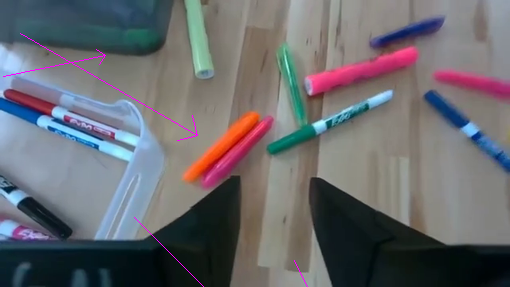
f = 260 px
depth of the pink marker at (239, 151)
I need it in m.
Around 0.231 metres

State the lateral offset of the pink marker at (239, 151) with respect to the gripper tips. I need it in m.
Left 0.026 metres

